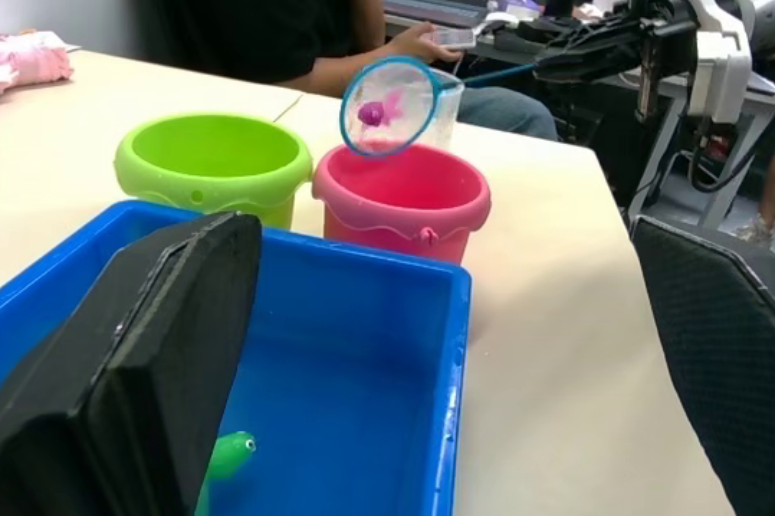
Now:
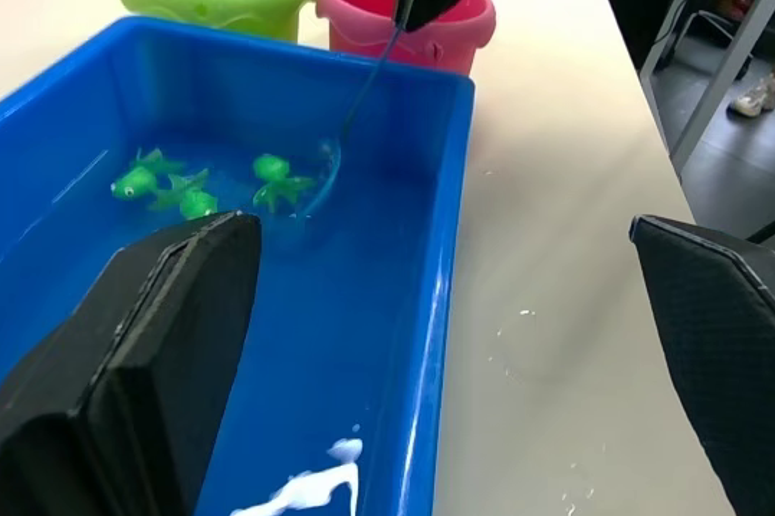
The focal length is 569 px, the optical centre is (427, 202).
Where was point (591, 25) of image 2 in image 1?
[581, 181]
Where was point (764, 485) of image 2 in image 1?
on the gripper
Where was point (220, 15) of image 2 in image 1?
[215, 200]
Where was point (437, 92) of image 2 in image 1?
[433, 280]
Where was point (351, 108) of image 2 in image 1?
[344, 296]
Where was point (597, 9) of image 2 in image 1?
[586, 166]
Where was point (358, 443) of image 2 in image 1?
out of view
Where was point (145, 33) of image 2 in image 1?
[138, 218]
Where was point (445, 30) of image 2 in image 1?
[439, 217]
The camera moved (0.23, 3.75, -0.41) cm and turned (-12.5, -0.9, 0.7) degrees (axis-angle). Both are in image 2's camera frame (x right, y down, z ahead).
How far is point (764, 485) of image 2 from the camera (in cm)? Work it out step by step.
Match in image 1: it moves with the camera, so can't triangulate
Estimated depth ≈ 6.7 cm
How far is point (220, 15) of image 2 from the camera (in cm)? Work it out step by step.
Match in image 1: (215, 200)
Lens distortion: small
With the camera's turn undone = (215, 200) rotated by (12.5, 0.9, -0.7) degrees = (219, 77)
Parallax in y = 77 - 15 = 62 px
Pixels from centre = 77 - 202 = -125 px
Depth = (focal length · move down - pixels from centre · move ahead) / parallax = (569 · 3.75 - (-125) · (-0.41)) / 62 = (2133.75 - 51.25) / 62 = 2082.5 / 62 = 33.6 cm
